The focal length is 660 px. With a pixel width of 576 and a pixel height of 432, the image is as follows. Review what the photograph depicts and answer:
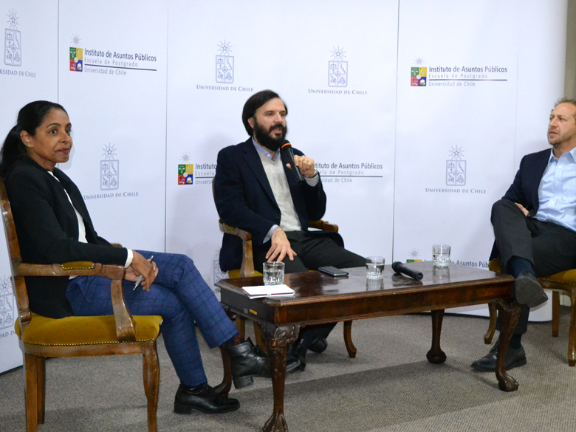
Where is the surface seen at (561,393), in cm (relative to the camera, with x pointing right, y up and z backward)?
(132, -85, -314)

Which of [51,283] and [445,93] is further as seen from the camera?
[445,93]

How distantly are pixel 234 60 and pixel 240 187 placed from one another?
1.20 metres

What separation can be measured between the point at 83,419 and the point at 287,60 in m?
2.84

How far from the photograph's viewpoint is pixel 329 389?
320cm

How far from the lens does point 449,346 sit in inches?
154

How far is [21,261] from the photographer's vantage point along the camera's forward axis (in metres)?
2.48

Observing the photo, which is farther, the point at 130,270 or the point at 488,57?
the point at 488,57

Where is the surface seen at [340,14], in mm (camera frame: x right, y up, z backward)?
(376, 1435, -4675)

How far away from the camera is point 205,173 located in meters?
4.48

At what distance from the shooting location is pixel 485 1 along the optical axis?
4.50 metres

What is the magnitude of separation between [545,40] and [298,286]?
108 inches

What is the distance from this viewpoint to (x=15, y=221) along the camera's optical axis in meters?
2.50

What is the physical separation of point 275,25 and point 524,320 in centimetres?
261

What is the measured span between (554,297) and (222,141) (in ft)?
7.91

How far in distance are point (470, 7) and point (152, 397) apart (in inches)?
136

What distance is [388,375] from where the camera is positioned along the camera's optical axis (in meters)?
3.41

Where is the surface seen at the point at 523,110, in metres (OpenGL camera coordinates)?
(1.62, 0.72, -4.46)

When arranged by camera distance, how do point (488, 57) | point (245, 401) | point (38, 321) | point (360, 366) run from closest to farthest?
point (38, 321), point (245, 401), point (360, 366), point (488, 57)

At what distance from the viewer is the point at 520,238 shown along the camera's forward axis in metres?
3.40

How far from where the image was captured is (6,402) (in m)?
3.07

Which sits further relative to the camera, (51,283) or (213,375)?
(213,375)

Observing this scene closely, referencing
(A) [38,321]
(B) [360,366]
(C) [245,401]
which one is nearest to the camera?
(A) [38,321]
